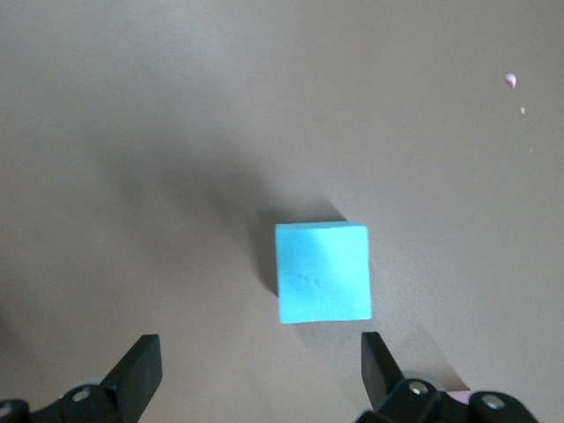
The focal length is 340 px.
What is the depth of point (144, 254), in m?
0.265
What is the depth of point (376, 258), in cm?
27.1
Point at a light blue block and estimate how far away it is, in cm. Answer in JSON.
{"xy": [322, 257], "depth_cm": 21.1}
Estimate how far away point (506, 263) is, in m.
0.274
